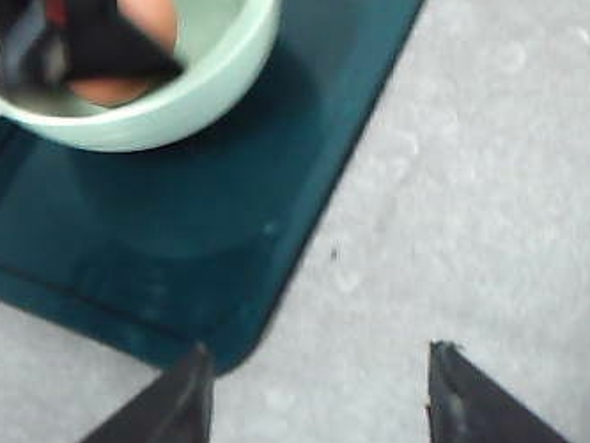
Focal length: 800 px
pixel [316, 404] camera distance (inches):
11
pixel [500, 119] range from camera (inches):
13
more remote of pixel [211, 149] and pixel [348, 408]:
pixel [211, 149]
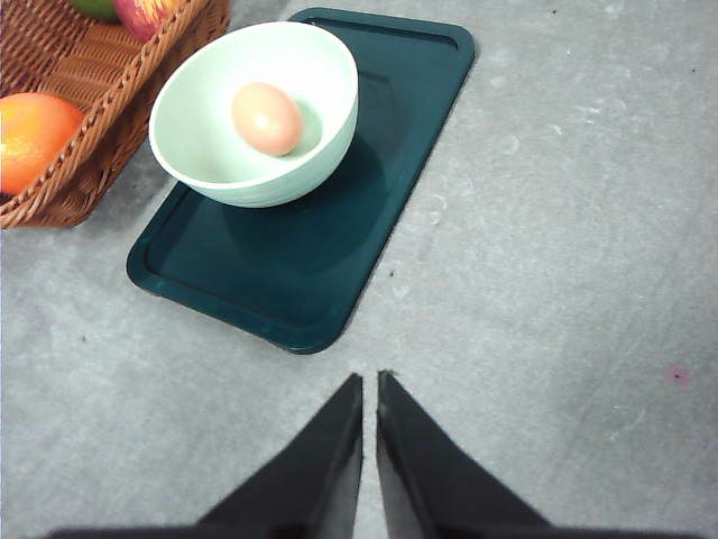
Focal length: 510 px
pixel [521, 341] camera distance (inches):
11
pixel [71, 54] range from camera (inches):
18
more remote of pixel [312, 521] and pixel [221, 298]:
pixel [221, 298]
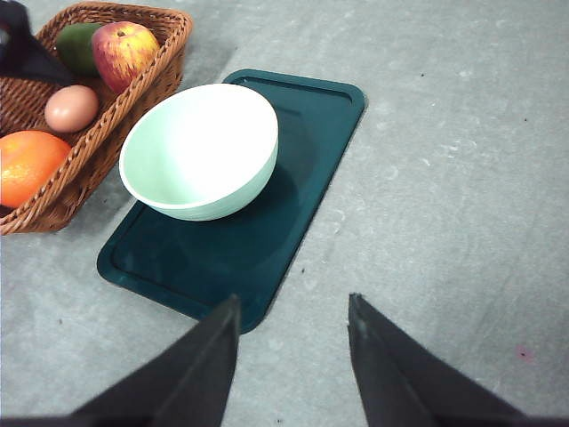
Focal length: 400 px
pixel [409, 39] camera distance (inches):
17
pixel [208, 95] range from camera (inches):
14
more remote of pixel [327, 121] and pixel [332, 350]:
pixel [327, 121]
